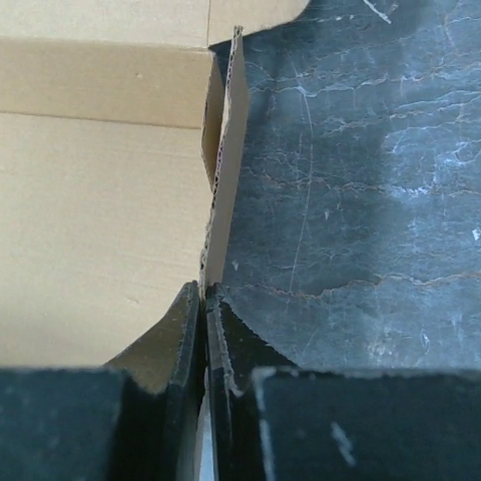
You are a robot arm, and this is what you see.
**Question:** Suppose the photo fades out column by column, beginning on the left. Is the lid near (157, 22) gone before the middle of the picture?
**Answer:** yes

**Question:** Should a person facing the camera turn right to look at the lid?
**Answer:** yes

